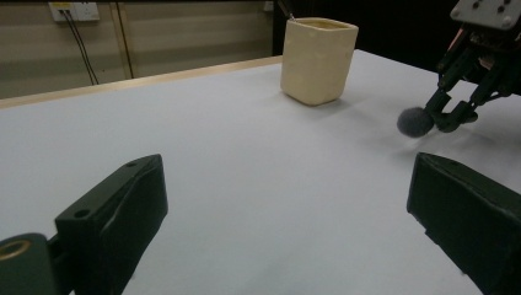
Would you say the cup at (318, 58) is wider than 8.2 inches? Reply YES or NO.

NO.

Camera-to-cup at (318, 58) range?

It's roughly 13.9 inches from the lens.

